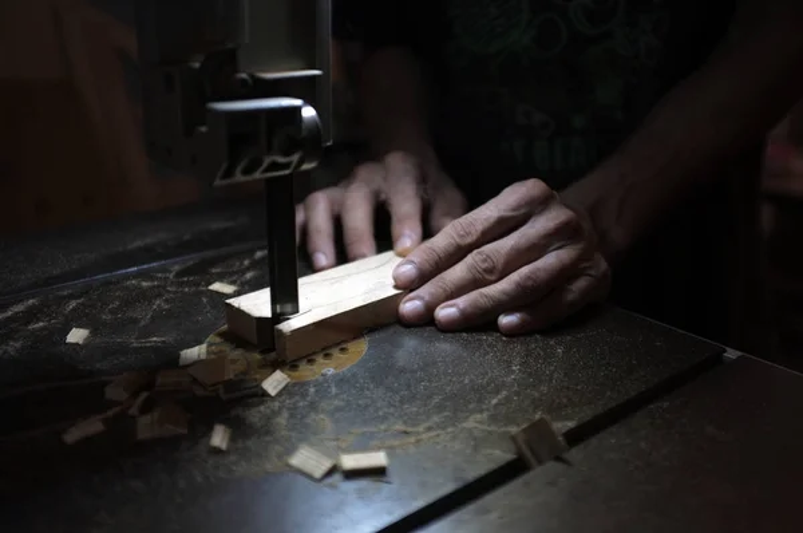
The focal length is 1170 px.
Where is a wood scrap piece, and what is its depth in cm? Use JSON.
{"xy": [323, 308], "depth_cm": 57.1}
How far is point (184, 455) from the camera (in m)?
0.48
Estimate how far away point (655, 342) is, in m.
0.57
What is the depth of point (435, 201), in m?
0.72
